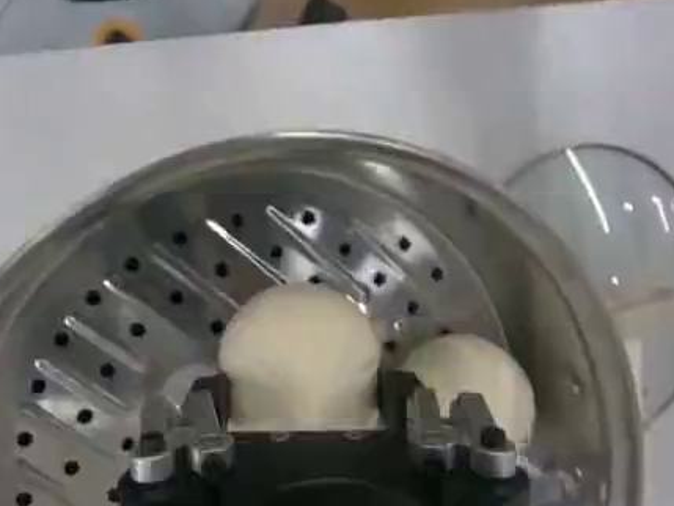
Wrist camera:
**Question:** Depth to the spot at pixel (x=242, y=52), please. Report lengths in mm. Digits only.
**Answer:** 388

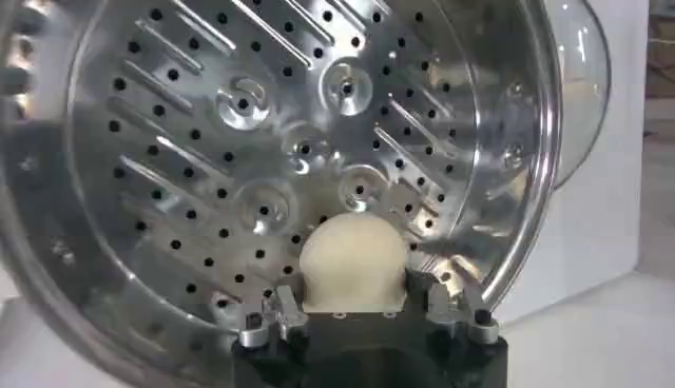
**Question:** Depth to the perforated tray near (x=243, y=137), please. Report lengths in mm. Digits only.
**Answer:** 226

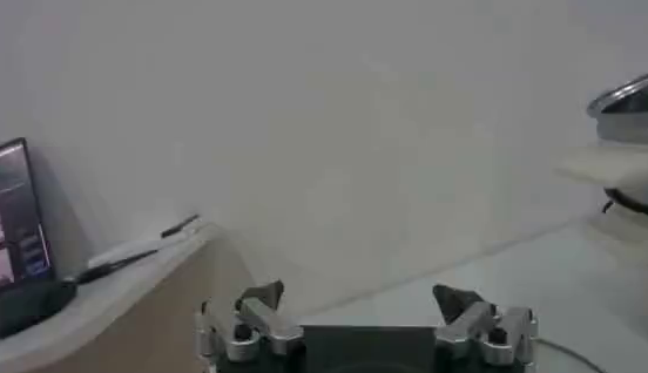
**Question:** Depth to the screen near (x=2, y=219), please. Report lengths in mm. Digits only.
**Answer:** 628

